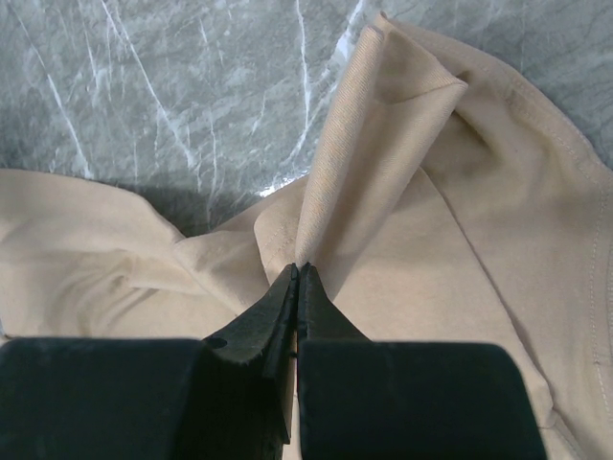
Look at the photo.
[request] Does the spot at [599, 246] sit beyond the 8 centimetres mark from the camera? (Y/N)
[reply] Y
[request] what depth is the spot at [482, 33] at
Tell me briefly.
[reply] The spot at [482, 33] is at a depth of 18.7 centimetres.
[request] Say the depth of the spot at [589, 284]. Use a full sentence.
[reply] The image puts the spot at [589, 284] at a depth of 18.7 centimetres.
